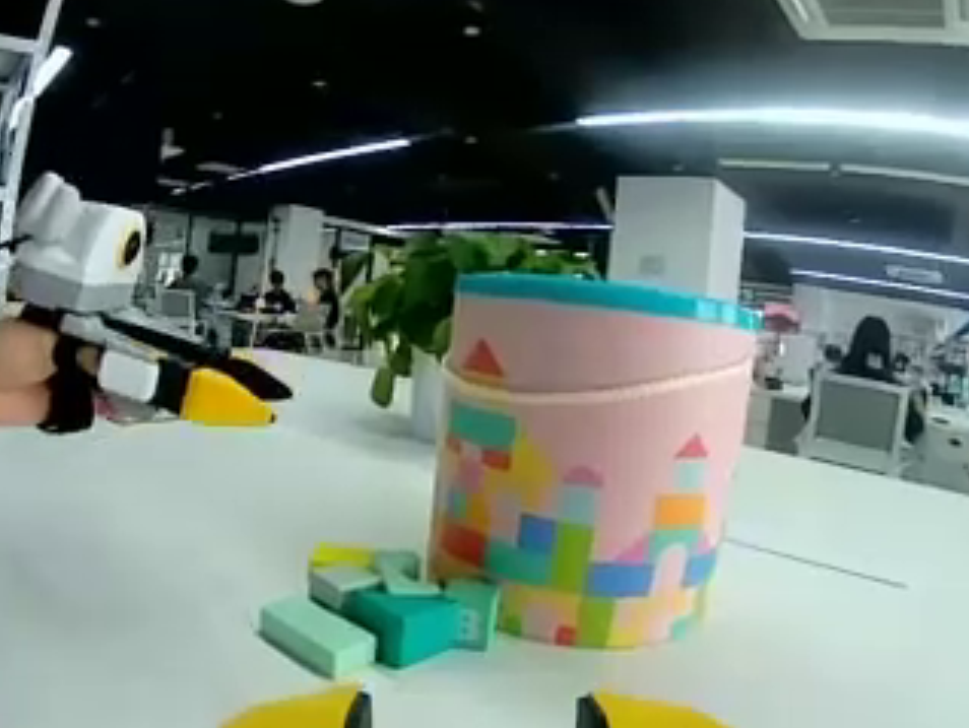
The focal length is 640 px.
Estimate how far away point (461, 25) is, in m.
3.235
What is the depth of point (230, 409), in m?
0.334
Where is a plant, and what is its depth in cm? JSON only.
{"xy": [403, 306], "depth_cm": 79.5}
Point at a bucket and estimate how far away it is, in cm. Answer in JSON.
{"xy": [598, 397], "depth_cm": 32.1}
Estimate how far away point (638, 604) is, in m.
0.339
